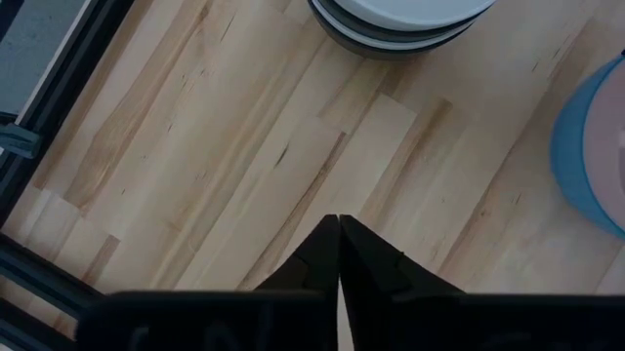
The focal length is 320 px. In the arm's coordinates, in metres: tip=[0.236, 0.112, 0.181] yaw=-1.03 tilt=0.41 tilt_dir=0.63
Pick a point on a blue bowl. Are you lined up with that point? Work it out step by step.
Blue bowl: at (567, 166)
Spot straight below the gripper: (334, 211)
Offset right in the image ≈ 0.188 m
Offset up in the image ≈ 0.037 m
Image right, in the arm's axes = (cos(yaw), sin(yaw)) = (cos(-1.03), sin(-1.03)) = (0.515, -0.857)
Image up, in the arm's axes = (-sin(yaw), cos(yaw)) = (0.857, 0.515)
Move = offset right × image right + offset up × image up = 0.188 × (0.515, -0.857) + 0.037 × (0.857, 0.515) = (0.129, -0.142) m
Target = tip + move = (0.236, 0.112) + (0.129, -0.142) = (0.365, -0.030) m
Length of the move = √(0.129² + (-0.142)²) = 0.192 m
Lined up (within 0.02 m)? 0.192 ≥ 0.02, so no
